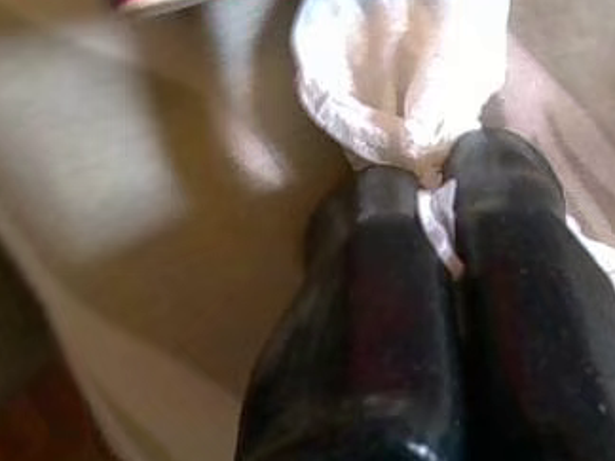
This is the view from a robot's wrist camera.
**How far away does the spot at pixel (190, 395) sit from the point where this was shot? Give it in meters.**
It's 0.101 meters away.

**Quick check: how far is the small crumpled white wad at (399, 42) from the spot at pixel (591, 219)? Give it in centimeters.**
Around 3.5 centimeters.

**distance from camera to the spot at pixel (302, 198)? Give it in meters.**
Maybe 0.094 meters.

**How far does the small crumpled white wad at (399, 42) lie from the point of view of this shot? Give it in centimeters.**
About 9.2 centimeters.

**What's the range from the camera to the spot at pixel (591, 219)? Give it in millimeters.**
Around 98 millimeters.

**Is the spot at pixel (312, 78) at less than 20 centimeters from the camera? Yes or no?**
yes

